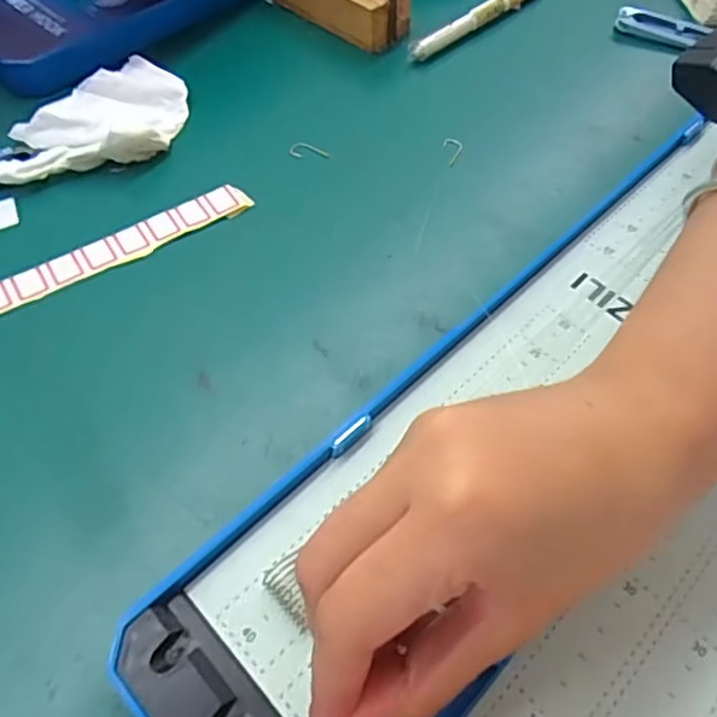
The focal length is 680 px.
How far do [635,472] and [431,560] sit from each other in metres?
0.060

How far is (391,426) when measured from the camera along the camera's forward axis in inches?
10.21

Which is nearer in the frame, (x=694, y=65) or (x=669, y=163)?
(x=694, y=65)

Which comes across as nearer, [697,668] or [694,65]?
[697,668]

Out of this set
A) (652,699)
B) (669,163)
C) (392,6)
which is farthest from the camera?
(392,6)

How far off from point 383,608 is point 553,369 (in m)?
0.143

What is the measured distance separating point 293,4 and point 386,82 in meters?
0.085

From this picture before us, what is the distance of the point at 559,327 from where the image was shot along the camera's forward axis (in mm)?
282

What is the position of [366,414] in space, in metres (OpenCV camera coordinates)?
(0.004, 0.020, 0.256)

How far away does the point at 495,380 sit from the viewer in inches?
10.62

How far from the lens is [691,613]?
0.721 feet

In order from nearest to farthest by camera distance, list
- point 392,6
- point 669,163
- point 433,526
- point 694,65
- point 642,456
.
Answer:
1. point 433,526
2. point 642,456
3. point 694,65
4. point 669,163
5. point 392,6

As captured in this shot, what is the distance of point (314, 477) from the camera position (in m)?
0.250

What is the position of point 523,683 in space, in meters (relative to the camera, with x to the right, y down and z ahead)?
(0.051, 0.097, 0.213)

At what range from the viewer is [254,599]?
0.752 ft

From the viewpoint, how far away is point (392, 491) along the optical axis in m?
0.168

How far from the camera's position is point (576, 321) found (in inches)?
11.12

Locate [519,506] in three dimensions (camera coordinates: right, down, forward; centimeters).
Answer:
(3.7, 3.2, 15.3)

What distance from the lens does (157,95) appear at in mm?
366

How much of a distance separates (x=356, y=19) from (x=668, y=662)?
36.0 centimetres

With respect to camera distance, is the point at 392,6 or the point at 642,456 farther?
the point at 392,6

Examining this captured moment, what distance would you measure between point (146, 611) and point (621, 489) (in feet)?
0.485

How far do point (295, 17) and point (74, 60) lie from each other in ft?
0.459
